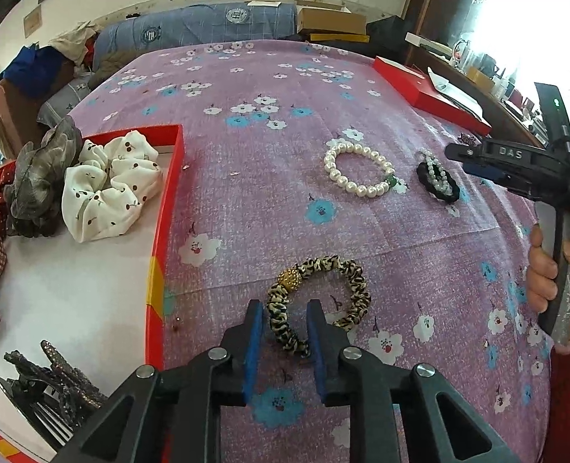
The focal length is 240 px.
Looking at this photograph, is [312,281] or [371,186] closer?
[312,281]

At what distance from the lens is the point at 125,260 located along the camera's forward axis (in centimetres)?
12.4

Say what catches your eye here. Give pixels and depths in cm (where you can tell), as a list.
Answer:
- red tray [166,226]: 13.3 cm
- white pearl bracelet [360,171]
- leopard-print hair tie [359,298]

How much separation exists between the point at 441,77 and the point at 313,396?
2.198 feet

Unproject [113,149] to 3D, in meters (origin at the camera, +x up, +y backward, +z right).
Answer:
(0.065, -0.142, -0.130)

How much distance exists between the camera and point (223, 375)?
0.065 m

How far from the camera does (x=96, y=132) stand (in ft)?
0.674

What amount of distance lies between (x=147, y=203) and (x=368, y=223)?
0.524ft

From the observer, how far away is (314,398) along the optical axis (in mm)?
101

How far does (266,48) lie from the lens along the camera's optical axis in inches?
16.83

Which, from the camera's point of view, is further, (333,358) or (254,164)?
(254,164)

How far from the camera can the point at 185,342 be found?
4.30 inches

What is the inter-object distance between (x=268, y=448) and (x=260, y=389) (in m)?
0.034

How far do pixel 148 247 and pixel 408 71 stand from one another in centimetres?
61.7

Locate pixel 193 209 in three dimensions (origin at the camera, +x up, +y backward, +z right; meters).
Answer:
(0.015, -0.157, -0.063)

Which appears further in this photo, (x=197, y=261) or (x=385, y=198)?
(x=385, y=198)

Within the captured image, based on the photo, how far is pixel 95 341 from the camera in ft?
0.305

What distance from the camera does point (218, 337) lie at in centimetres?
11.4
